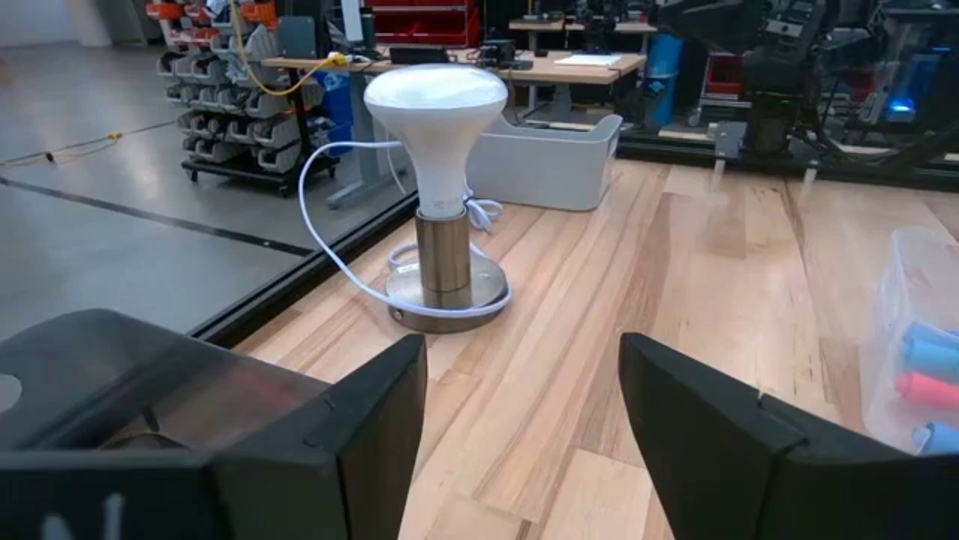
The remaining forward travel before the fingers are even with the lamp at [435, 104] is 21.3 cm.
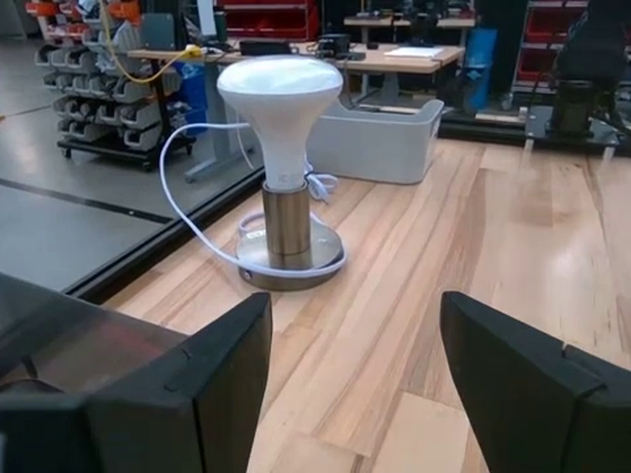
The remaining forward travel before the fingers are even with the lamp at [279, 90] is 21.2 cm.
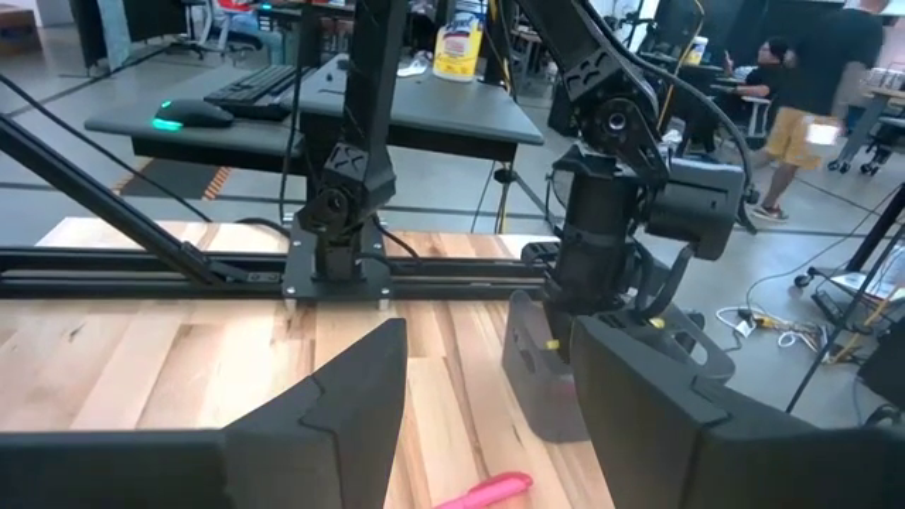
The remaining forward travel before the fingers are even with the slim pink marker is 18.8 cm.
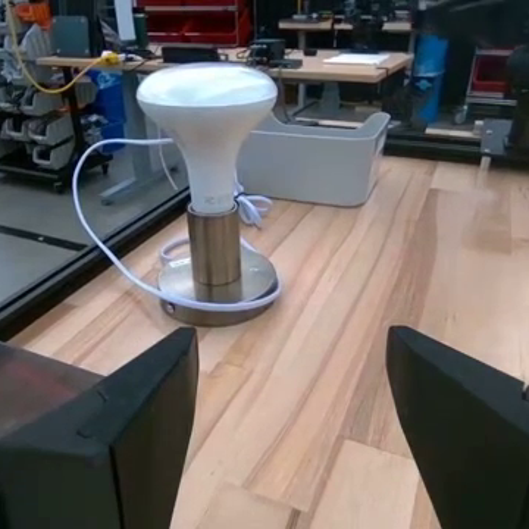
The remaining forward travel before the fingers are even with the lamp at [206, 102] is 21.3 cm.
